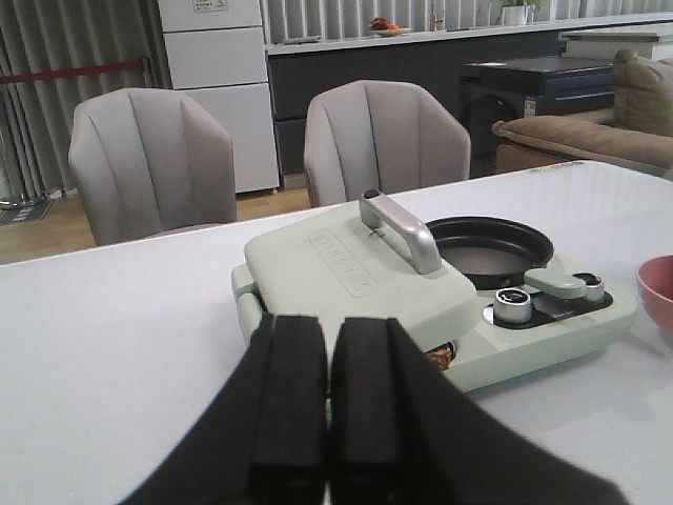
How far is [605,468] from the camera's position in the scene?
395 mm

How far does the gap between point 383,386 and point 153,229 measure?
1.762 m

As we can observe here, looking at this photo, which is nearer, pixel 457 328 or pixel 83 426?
pixel 457 328

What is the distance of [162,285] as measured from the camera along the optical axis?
2.375 feet

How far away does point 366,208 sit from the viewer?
0.535 metres

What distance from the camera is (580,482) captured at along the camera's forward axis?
62mm

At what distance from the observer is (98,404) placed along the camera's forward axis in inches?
19.76

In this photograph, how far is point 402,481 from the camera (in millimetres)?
77

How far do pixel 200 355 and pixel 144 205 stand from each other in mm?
1258

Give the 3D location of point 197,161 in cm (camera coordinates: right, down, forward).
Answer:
(-46.7, -22.5, 171.9)

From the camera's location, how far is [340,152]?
1.454 metres

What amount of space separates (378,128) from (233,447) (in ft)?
4.837

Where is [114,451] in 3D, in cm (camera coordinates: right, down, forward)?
(-19.1, 19.0, 44.4)

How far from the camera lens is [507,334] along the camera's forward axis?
46.2 centimetres

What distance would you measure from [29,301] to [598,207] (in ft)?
2.936

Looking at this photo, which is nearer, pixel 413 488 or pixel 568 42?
pixel 413 488

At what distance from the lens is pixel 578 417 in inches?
17.53

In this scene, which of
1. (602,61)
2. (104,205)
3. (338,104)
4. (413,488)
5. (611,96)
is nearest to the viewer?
(413,488)

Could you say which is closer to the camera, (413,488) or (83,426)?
(413,488)

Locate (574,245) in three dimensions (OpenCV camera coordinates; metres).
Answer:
(0.347, 0.024, 0.760)

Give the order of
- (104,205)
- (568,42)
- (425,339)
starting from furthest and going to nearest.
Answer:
1. (568,42)
2. (104,205)
3. (425,339)

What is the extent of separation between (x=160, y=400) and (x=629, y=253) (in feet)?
2.084

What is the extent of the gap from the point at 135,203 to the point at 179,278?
3.414ft
